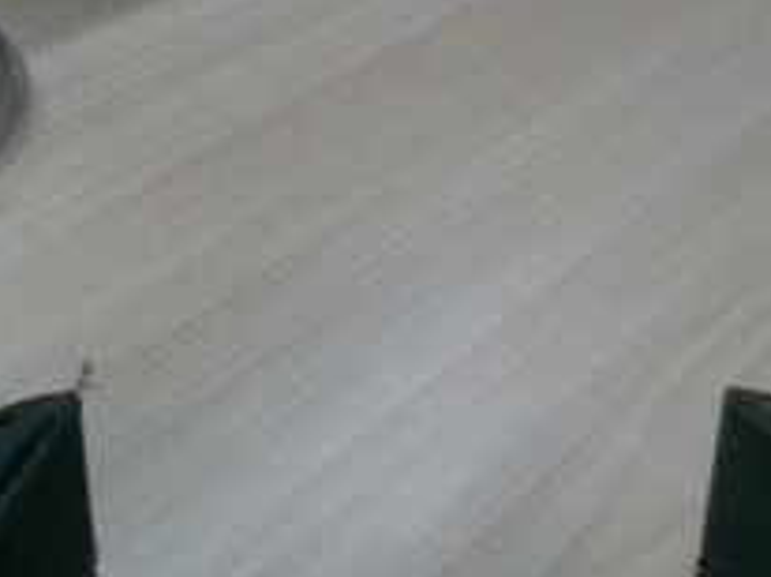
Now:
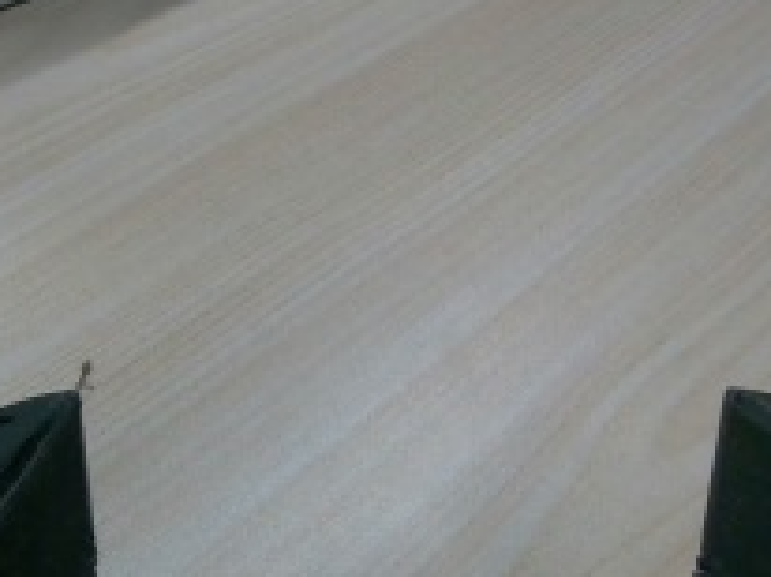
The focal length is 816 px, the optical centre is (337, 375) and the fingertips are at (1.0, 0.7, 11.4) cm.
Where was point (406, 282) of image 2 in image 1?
[468, 245]
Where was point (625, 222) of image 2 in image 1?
[687, 190]
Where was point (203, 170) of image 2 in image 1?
[261, 130]
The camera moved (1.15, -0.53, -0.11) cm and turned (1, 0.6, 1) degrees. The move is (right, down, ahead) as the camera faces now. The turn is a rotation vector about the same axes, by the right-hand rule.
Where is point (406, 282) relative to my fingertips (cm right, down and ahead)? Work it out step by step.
Same point in image 1: (468, 245)
Lens distortion: small
Corrected for the turn = (468, 245) rotated by (-1, -0.6, -1) degrees = (457, 258)
Shift in x = 457 - 406 = 51 px
Pixels from centre = 457 - 337 = 120 px
Depth = (focal length * move right - pixels from centre * move ahead) / shift = (816 * 1.15 - 120 * (-0.11)) / 51 = (938.4 - (-13.2)) / 51 = 951.6 / 51 = 18.7 cm
Right of the camera = (x - centre x) * depth / focal length = (406 - 337) * 18.7 / 816 = 1.6 cm
Down from the camera = (y - centre y) * depth / focal length = (282 - 375) * 18.7 / 816 = -2.1 cm
From the fingertips = (right, down, depth) - fingertips = (1.6, -2.1, 18.7) - (1.0, 0.7, 11.4) = (0.6, -2.8, 7.3) cm
If I closed now, would that point be between the fingertips? no
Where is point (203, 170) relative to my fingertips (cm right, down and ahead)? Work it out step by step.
Same point in image 1: (261, 130)
Lens distortion: small
Corrected for the turn = (261, 130) rotated by (-1, -0.6, -1) degrees = (249, 147)
Shift in x = 249 - 203 = 46 px
Pixels from centre = 249 - 337 = -88 px
Depth = (focal length * move right - pixels from centre * move ahead) / shift = (816 * 1.15 - (-88) * (-0.11)) / 46 = (938.4 - 9.68) / 46 = 928.72 / 46 = 20.2 cm
Right of the camera = (x - centre x) * depth / focal length = (203 - 337) * 20.2 / 816 = -3.3 cm
Down from the camera = (y - centre y) * depth / focal length = (170 - 375) * 20.2 / 816 = -5.1 cm
From the fingertips = (right, down, depth) - fingertips = (-3.3, -5.1, 20.2) - (1.0, 0.7, 11.4) = (-4.3, -5.8, 8.8) cm
If I closed now, would that point be between the fingertips? no
